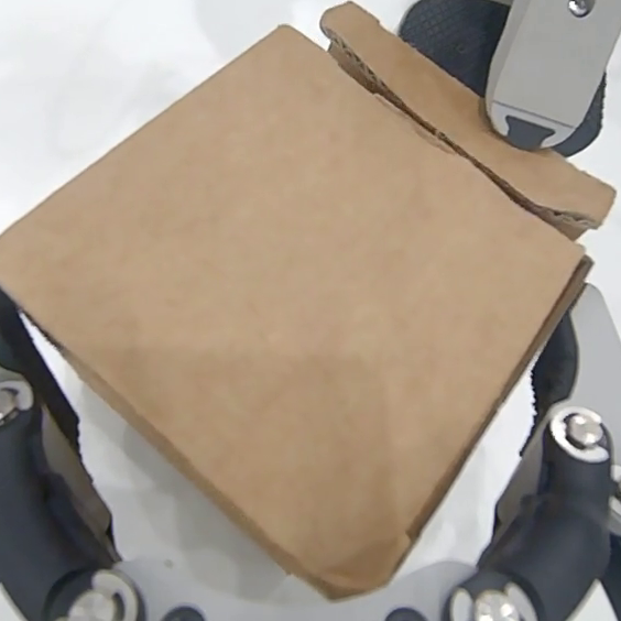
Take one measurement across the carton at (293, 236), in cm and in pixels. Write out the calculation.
True size ≈ 8.2 cm
Endpoints: (160, 113), (490, 417)
Size in the image = sqrt((490 - 160)^2 + (417 - 113)^2) = 449 px
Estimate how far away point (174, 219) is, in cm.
9.0
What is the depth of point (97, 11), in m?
0.215
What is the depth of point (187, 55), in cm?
21.2
